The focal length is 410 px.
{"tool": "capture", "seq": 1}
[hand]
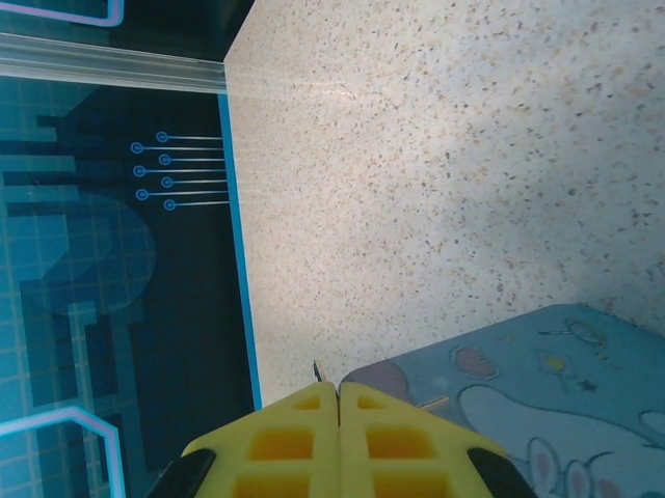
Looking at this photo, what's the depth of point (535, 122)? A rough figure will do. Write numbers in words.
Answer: nineteen centimetres
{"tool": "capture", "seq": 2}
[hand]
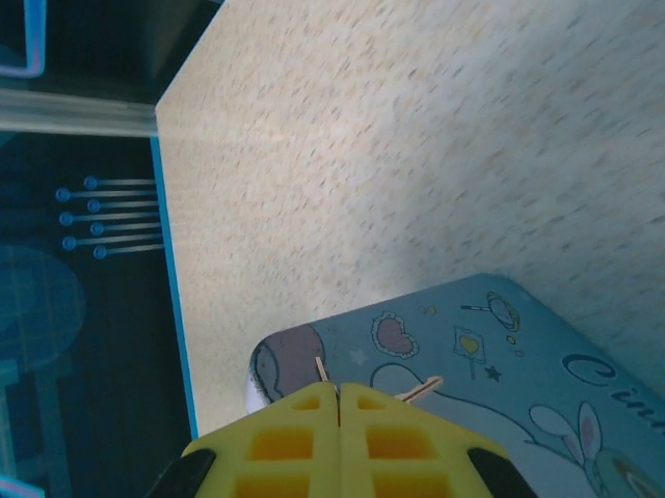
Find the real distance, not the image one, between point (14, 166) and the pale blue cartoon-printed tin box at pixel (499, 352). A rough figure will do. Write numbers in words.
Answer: sixty-nine centimetres
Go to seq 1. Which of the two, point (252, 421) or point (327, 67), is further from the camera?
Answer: point (327, 67)
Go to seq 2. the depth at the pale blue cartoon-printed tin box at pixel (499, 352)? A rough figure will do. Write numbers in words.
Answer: fourteen centimetres
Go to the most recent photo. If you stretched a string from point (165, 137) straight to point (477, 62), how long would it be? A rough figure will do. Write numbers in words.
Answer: fifty-two centimetres
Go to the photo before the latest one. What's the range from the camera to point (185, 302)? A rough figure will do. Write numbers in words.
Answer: sixty-five centimetres
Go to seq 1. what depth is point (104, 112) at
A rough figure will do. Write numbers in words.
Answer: sixty-one centimetres
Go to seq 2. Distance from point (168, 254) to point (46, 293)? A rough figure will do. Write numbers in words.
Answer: eighteen centimetres
